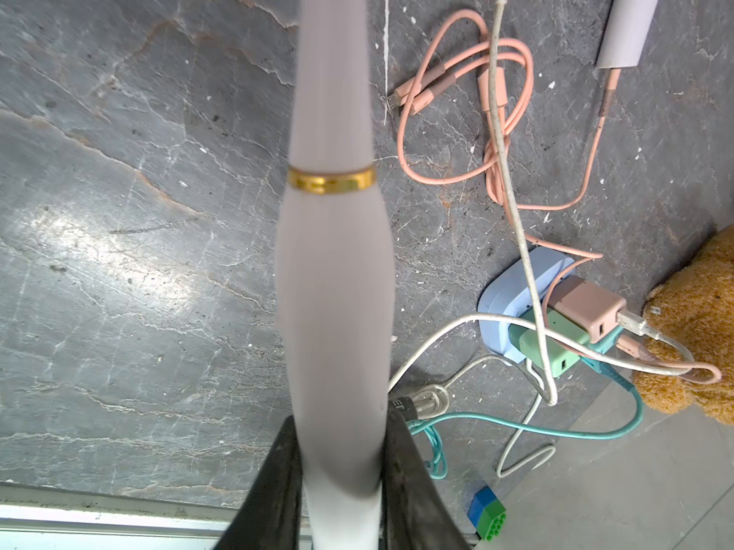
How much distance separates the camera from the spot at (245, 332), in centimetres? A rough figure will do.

The spot at (245, 332) sits about 20 centimetres away.

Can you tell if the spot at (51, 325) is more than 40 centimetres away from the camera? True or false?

False

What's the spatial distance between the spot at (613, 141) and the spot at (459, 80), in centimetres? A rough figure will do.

I get 20 centimetres.

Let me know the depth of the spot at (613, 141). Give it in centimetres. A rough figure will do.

Somewhere near 30 centimetres.

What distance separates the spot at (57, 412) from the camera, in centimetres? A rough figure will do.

Depth: 16 centimetres.

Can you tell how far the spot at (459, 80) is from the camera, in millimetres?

The camera is 195 millimetres from the spot at (459, 80).

